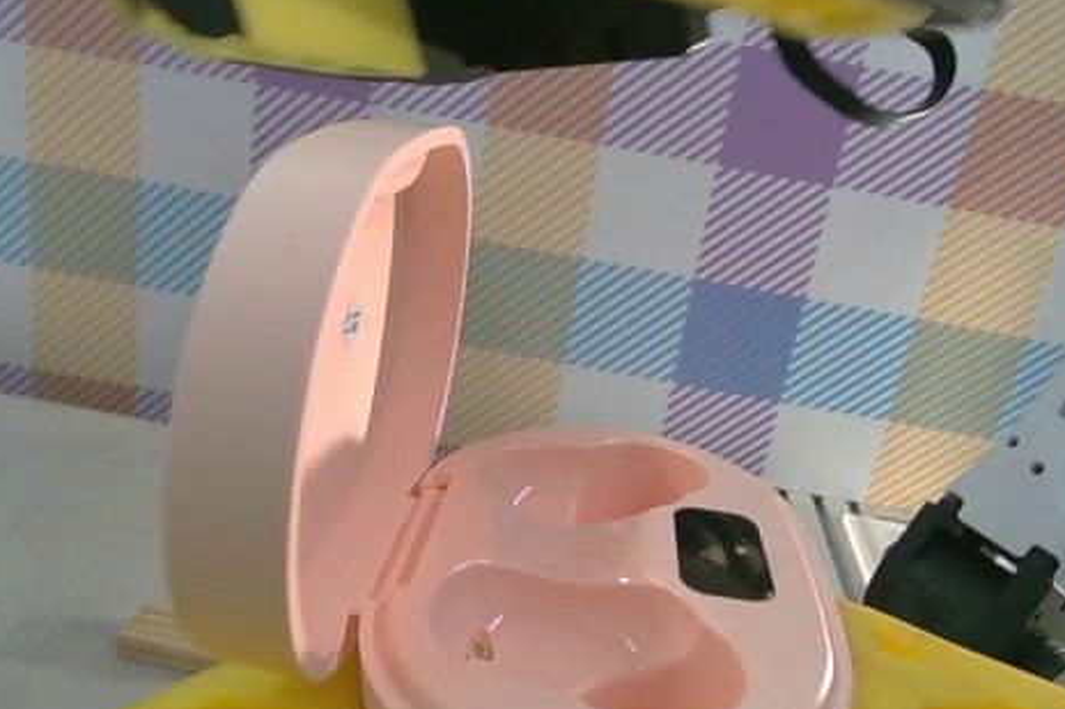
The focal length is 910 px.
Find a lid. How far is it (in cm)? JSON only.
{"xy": [333, 457], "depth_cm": 8.0}
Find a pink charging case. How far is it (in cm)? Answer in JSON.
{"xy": [591, 625], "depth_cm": 7.0}
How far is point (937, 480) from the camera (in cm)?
73.5
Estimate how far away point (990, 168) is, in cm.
66.0
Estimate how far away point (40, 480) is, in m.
0.574
